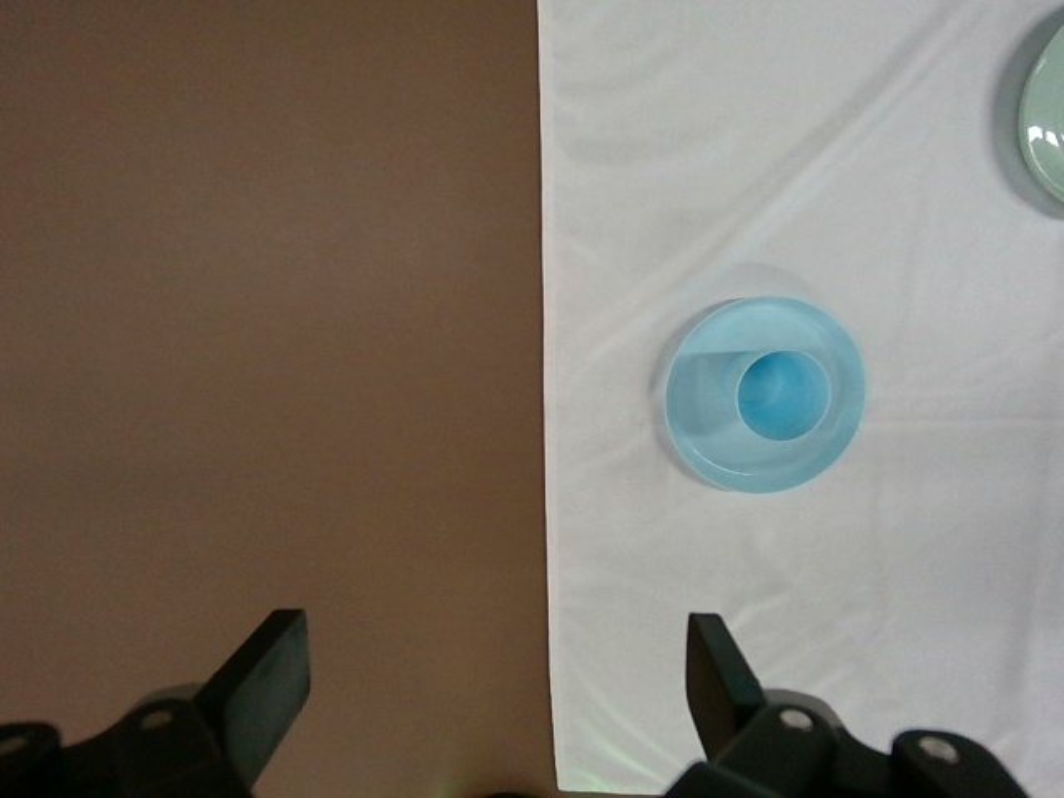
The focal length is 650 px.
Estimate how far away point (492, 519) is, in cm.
63.2
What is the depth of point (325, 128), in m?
0.564
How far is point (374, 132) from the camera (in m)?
0.564
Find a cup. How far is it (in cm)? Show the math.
Pixel: (782, 394)
Endpoints: (738, 396), (828, 396)
Apparent size = 828 − 738 = 90 px
Real size ≈ 7.8 cm
Distance from the camera = focal length × real size ÷ apparent size = 650 × 7.8 ÷ 90 = 56.3 cm
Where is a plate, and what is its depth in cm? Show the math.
Pixel: (832, 436)
Endpoints: (664, 394), (865, 394)
Apparent size = 865 − 664 = 201 px
Real size ≈ 18.7 cm
Distance from the camera = focal length × real size ÷ apparent size = 650 × 18.7 ÷ 201 = 60.5 cm
